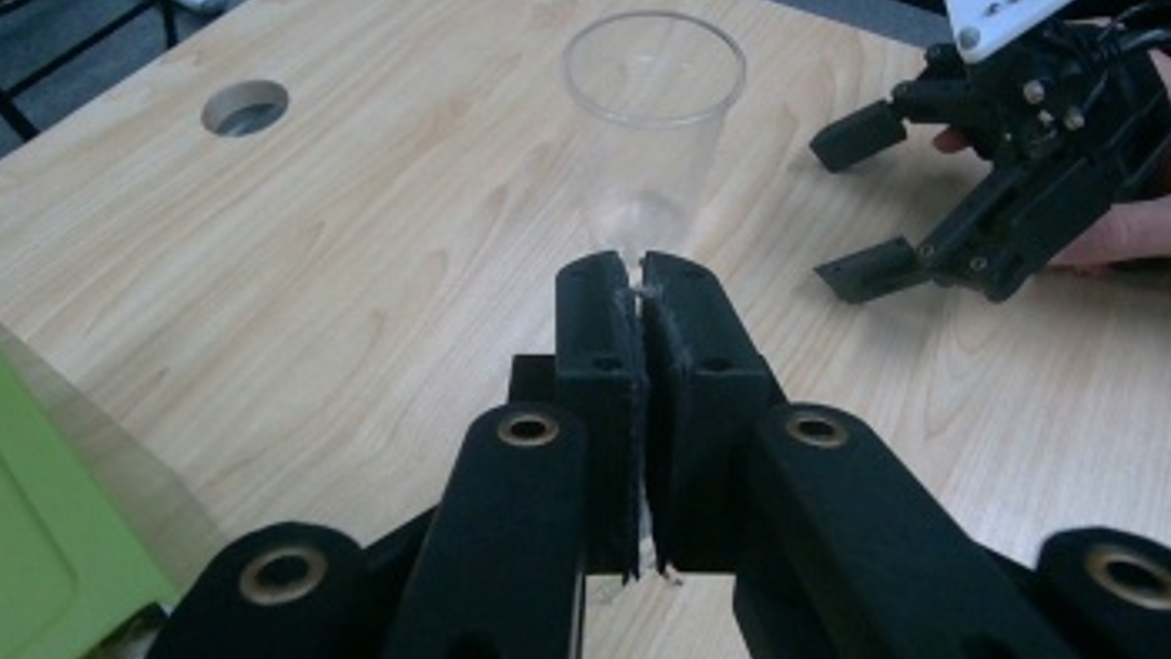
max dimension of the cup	10.0 centimeters.
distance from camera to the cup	30.9 centimeters.
